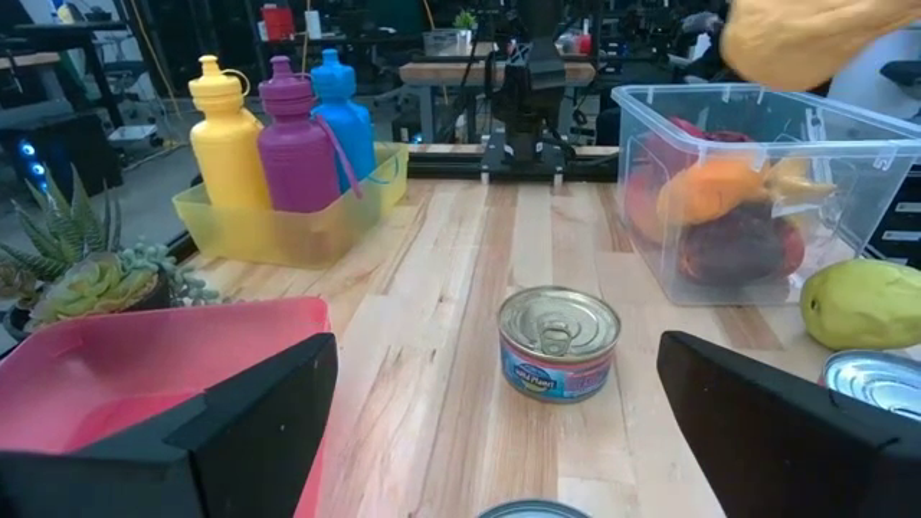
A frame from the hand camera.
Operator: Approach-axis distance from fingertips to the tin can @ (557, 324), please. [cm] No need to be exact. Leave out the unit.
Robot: 20
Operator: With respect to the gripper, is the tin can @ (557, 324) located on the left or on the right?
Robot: right
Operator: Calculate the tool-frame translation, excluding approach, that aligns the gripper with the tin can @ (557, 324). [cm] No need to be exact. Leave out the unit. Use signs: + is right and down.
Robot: 6, 10
